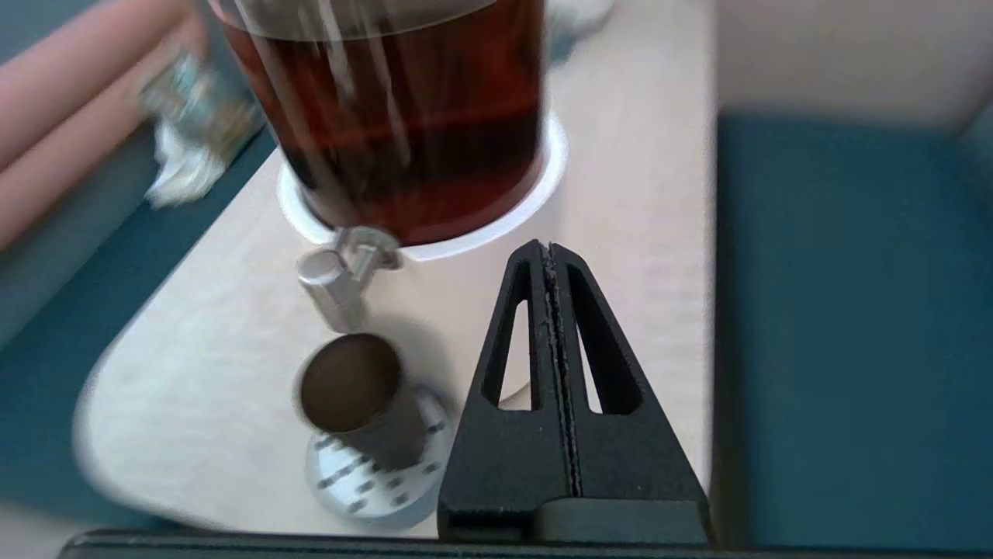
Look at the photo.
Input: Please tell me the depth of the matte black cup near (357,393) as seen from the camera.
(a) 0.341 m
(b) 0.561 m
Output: a
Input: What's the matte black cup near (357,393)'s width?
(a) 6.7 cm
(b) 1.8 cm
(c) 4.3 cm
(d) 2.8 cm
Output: a
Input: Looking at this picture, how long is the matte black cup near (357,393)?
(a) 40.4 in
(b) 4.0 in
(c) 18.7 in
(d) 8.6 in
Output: b
